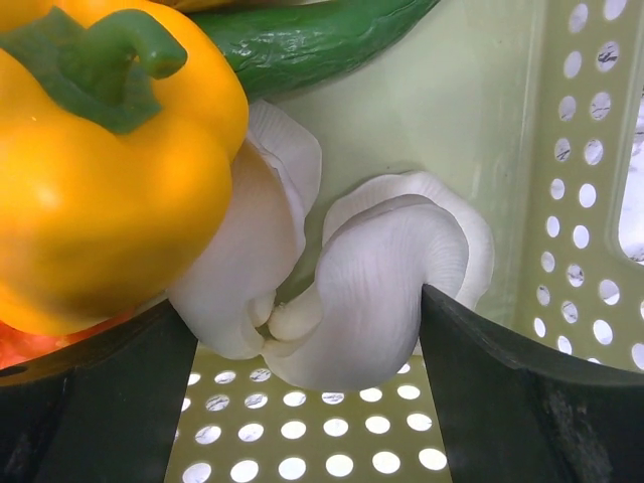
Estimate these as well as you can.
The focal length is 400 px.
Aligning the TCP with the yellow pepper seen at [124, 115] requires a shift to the left.
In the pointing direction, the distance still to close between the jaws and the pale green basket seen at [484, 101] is 63 millimetres.
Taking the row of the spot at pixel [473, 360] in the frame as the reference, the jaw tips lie above it.
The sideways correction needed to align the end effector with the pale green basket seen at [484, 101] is 70 millimetres right.
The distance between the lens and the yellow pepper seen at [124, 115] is 77 millimetres.
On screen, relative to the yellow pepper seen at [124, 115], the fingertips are lower.
